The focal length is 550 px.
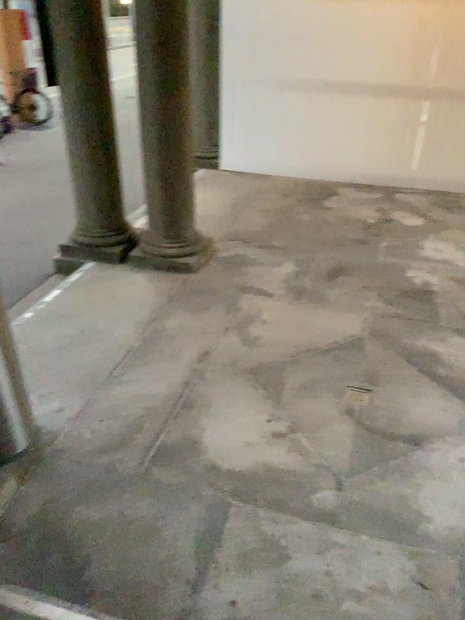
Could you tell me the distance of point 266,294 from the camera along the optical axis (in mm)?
4311

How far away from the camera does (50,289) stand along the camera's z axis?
4415 mm

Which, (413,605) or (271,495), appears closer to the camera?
(413,605)

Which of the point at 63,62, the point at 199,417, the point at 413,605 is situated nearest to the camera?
the point at 413,605

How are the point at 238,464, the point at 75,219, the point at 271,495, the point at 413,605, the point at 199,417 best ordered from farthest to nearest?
the point at 75,219
the point at 199,417
the point at 238,464
the point at 271,495
the point at 413,605

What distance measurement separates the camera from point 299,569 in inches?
89.3

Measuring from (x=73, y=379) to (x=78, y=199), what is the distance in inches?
77.1

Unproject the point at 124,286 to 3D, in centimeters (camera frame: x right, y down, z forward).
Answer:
(-86, -19, 438)

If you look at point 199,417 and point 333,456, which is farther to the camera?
point 199,417

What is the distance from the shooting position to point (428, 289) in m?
4.40

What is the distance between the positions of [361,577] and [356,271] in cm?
288

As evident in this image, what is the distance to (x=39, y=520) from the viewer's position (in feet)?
8.06

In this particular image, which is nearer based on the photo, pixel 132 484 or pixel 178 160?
pixel 132 484

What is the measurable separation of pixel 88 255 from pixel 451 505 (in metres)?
3.52

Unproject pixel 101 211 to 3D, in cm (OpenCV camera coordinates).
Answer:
(-115, -86, 480)

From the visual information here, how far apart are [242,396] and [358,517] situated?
3.29 feet

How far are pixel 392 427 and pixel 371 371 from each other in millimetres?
515

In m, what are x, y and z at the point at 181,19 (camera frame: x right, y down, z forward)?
(-0.36, -2.07, 3.87)

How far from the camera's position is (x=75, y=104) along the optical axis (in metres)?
4.37

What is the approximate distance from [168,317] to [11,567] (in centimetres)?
204

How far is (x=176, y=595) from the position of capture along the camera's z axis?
2164 millimetres

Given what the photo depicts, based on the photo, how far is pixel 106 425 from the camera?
2998 mm

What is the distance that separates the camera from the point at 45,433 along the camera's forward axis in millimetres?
2919
